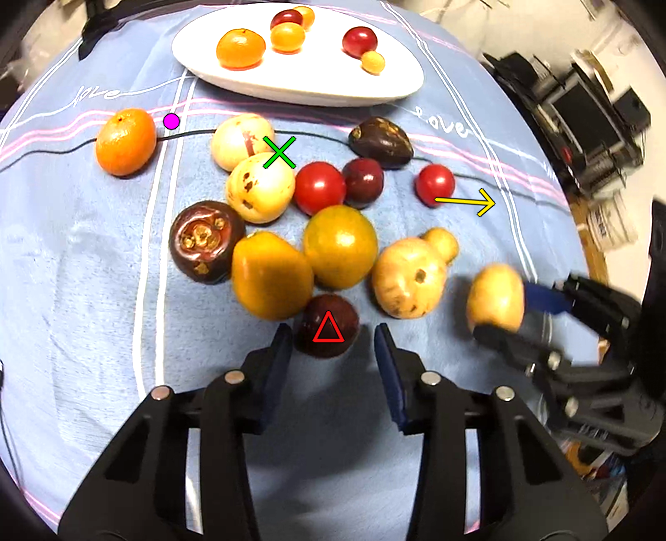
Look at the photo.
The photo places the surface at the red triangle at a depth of 4 in.
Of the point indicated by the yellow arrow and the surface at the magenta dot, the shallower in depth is the surface at the magenta dot.
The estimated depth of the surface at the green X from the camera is 6 in.
